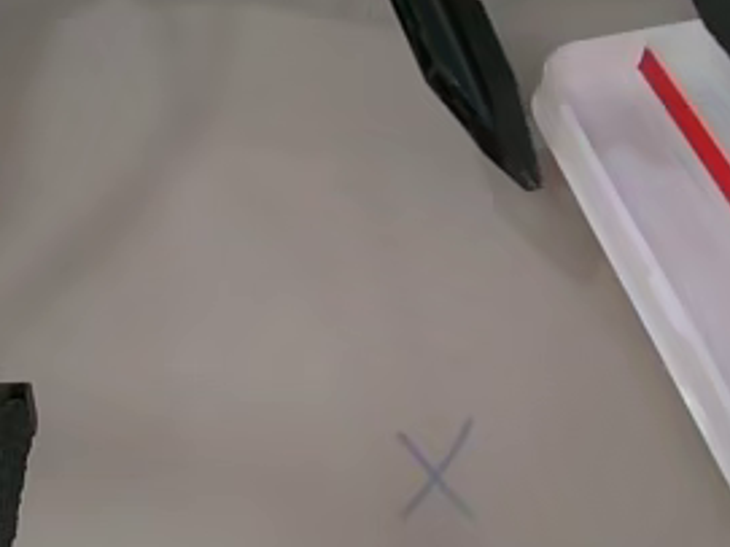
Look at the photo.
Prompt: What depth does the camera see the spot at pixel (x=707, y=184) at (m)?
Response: 0.325 meters

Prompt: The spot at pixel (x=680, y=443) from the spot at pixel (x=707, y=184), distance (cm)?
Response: 9.0 centimeters

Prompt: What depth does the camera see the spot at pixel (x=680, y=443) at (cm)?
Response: 27.2 centimeters

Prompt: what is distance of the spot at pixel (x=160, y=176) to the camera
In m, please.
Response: 0.331 meters

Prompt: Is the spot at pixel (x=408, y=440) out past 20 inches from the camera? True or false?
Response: false

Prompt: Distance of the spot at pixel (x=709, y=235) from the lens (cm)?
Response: 31.3 centimeters

